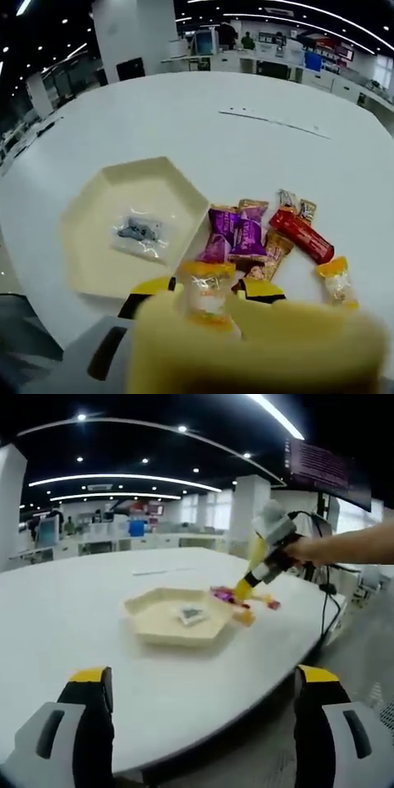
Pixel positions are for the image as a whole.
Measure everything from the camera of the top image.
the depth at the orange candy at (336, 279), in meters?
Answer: 0.129 meters
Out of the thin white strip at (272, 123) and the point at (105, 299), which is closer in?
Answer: The point at (105, 299)
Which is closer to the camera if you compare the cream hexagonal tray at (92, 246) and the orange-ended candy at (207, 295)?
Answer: The orange-ended candy
